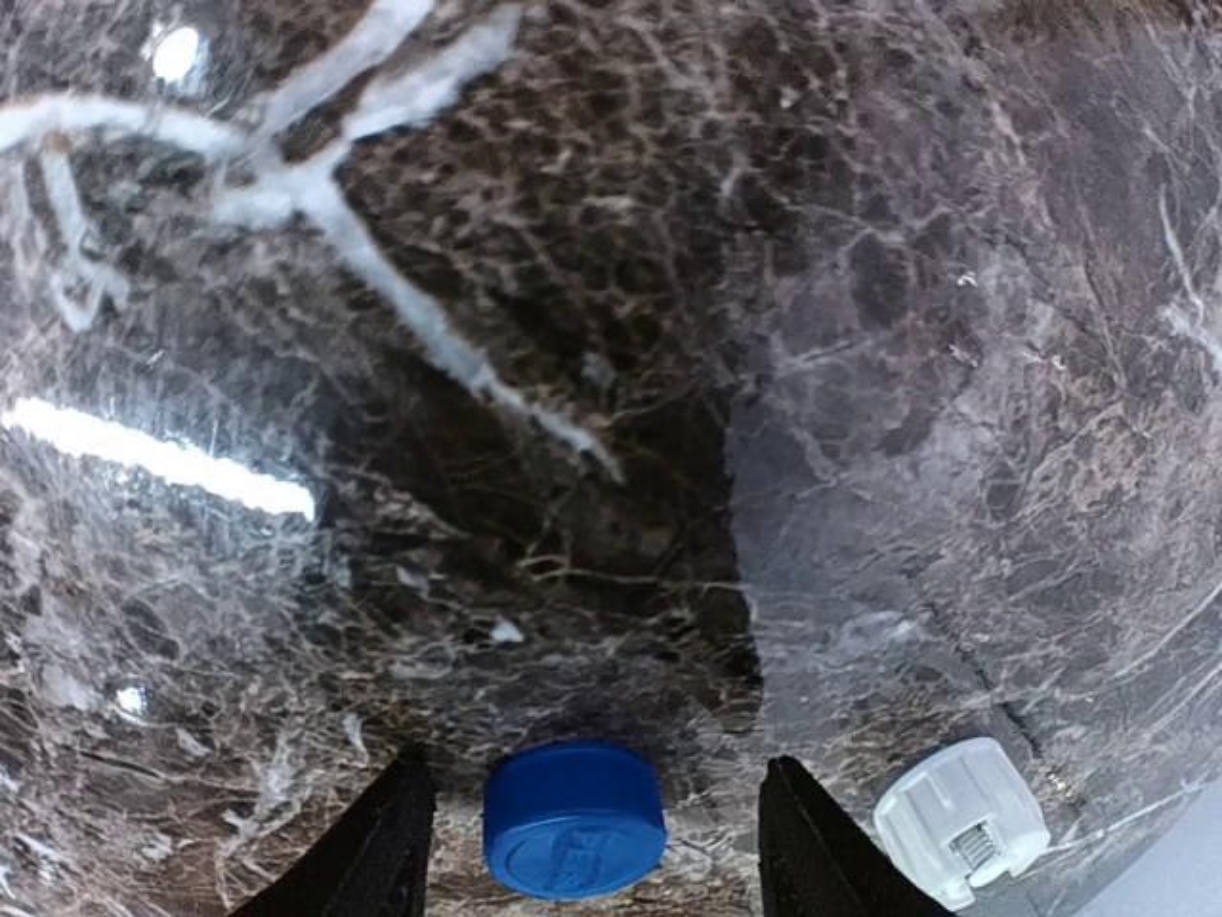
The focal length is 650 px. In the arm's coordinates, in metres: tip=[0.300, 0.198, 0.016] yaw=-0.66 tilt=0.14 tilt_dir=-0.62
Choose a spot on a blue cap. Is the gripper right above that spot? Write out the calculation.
Blue cap: at (575, 830)
Spot straight below the gripper: (595, 791)
Error right in the picture ≈ -0.004 m
Error up in the picture ≈ 0.001 m
Picture right, in the arm's axes = (cos(yaw), sin(yaw)) = (cos(-0.66), sin(-0.66)) = (0.790, -0.613)
Picture up, in the arm's axes = (-sin(yaw), cos(yaw)) = (0.613, 0.790)
Move = error right * picture right + error up * picture up = -0.004 * (0.790, -0.613) + 0.001 * (0.613, 0.790) = (-0.003, 0.003) m
Target = tip + move = (0.300, 0.198) + (-0.003, 0.003) = (0.297, 0.201) m
Distance to move = sqrt((-0.003)^2 + 0.003^2) = 0.004 m
Lined up (within 0.02 m)? 0.004 < 0.02, so yes
